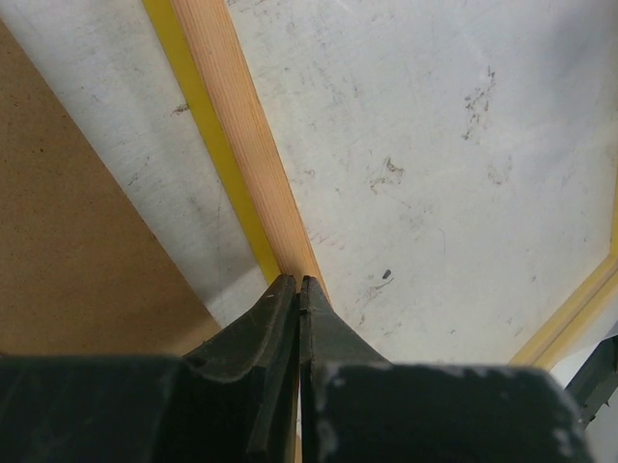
> whether the surface at [236, 326] is farther from the viewer than the surface at [239, 231]
[a] Yes
[b] No
[b]
> Is the surface at [116, 21] nearer to the point the photo was taken from than the surface at [229, 271]?
[a] No
[b] Yes
[b]
> depth from camera for the surface at [212, 348]
[a] 8 centimeters
[b] 13 centimeters
[a]
